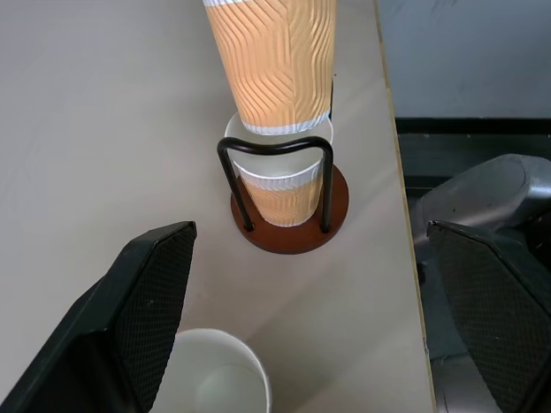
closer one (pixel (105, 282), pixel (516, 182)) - pixel (105, 282)
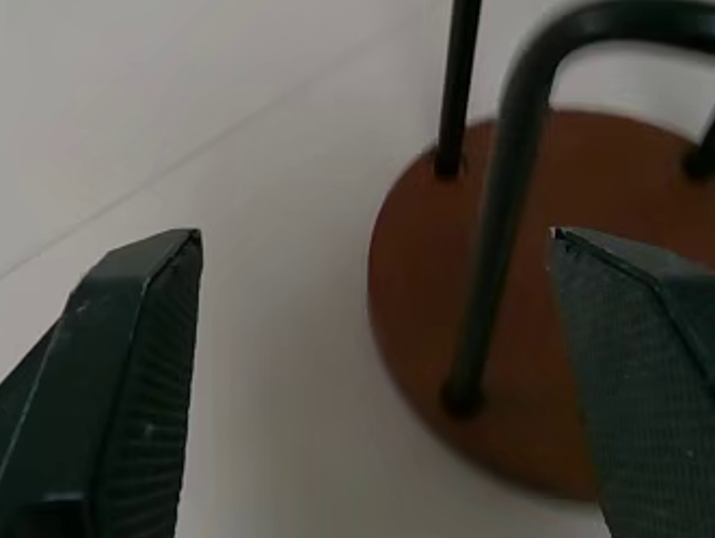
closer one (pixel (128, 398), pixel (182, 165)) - pixel (128, 398)
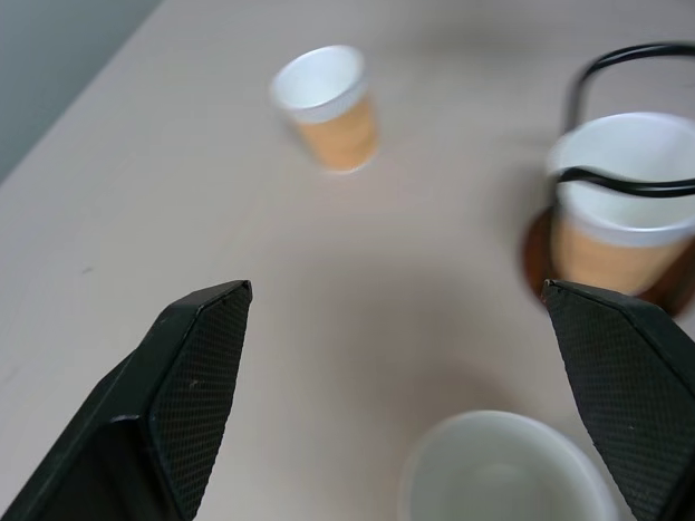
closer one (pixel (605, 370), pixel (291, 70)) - pixel (605, 370)
